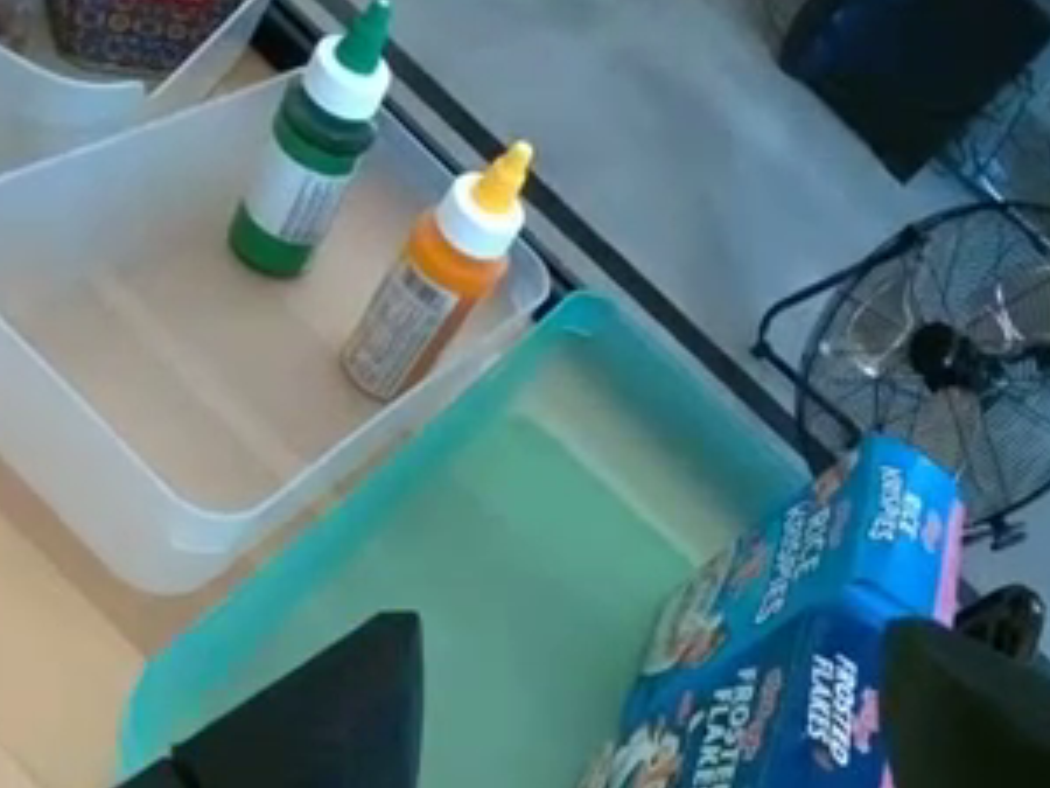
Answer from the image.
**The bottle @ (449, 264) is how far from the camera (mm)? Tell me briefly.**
The camera is 393 mm from the bottle @ (449, 264).

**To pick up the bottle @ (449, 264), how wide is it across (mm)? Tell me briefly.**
My estimate is 30 mm.

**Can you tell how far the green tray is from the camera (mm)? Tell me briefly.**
It's about 479 mm away.

